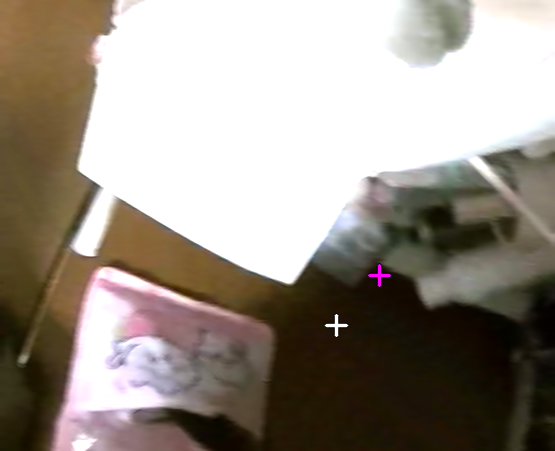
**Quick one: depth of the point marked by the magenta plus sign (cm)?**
60.4 cm

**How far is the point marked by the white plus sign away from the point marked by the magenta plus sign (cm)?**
8.6 cm

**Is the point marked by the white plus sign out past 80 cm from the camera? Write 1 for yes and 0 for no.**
0

